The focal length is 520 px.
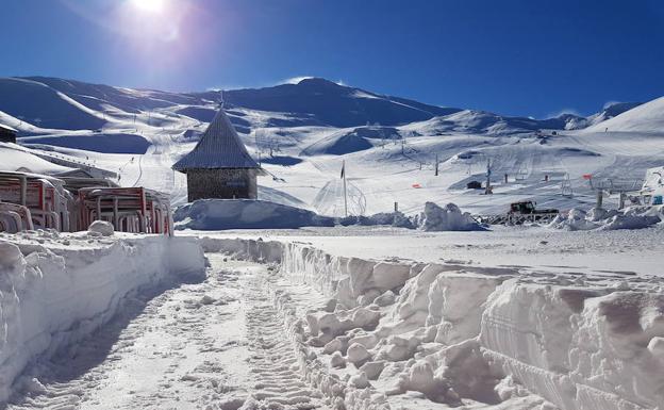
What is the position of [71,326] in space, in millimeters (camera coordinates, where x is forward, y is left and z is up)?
(4938, 2461, -1148)

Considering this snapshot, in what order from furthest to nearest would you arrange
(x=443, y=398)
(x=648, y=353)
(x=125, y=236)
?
(x=125, y=236)
(x=443, y=398)
(x=648, y=353)

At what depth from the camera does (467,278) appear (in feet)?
12.0

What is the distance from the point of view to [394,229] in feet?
80.9

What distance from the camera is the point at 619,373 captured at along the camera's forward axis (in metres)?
2.32

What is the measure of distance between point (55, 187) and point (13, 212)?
13.1 ft

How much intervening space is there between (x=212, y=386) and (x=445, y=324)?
1.79 m

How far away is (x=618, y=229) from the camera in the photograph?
14727mm

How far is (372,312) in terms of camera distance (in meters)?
4.63

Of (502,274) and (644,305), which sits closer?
(644,305)

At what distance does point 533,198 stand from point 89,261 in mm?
43003

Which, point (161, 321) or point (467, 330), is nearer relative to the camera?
point (467, 330)

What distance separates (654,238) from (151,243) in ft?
32.3

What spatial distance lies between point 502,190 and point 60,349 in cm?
5171

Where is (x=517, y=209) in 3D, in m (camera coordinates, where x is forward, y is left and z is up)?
(35.09, -12.49, -0.29)

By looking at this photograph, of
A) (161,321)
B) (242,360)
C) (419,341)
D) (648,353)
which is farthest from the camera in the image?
(161,321)

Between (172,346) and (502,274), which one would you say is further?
(172,346)

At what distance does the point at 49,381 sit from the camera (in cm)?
387

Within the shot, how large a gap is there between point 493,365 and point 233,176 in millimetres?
33244

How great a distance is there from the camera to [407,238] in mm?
16109

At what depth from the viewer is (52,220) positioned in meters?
9.84

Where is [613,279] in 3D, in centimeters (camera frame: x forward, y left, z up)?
(407, -220, -58)

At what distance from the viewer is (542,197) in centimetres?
4391
